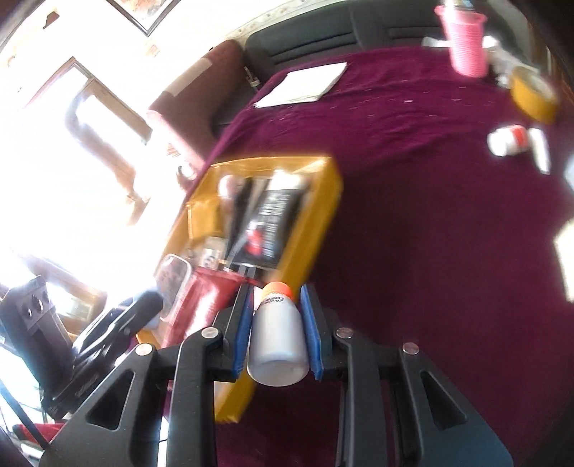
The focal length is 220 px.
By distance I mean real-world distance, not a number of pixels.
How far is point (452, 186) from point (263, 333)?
0.229m

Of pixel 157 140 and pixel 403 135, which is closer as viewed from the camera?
pixel 403 135

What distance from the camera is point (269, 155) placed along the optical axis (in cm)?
35.5

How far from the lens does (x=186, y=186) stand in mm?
1645

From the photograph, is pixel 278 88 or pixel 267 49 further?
pixel 267 49

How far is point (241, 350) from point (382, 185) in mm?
220

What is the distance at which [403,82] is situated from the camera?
0.270 metres

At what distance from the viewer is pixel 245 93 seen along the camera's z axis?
121.7cm

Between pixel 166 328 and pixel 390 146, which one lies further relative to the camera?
pixel 166 328

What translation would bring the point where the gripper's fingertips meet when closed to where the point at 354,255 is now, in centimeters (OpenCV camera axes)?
(7.6, -1.8, 7.7)

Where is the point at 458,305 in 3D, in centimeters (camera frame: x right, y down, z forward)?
(15.3, 5.7, 13.1)

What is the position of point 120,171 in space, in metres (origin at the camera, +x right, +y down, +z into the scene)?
(-2.089, -0.868, 2.327)

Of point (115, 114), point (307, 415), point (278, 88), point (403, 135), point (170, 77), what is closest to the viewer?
point (307, 415)

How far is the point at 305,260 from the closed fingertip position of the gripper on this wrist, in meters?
0.088

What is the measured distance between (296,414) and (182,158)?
1.563m

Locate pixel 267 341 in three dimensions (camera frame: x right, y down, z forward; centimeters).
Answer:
(-0.4, 4.3, 8.2)

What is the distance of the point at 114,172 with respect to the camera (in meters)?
2.266

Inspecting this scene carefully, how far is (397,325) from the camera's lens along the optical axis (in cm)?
15.5

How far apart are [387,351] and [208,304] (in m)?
0.201

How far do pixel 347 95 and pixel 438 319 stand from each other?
378 mm

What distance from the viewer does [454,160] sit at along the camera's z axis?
0.180 m

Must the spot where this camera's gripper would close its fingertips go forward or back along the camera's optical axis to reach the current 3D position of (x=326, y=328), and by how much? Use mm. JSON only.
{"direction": "back", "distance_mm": 49}

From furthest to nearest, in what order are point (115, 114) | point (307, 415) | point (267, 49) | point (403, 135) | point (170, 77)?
1. point (115, 114)
2. point (170, 77)
3. point (267, 49)
4. point (403, 135)
5. point (307, 415)

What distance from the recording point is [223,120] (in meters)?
1.191

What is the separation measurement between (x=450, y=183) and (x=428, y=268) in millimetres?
100

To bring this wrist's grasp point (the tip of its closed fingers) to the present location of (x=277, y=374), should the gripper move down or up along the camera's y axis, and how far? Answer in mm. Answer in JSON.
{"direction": "down", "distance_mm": 21}

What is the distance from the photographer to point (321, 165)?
225 millimetres
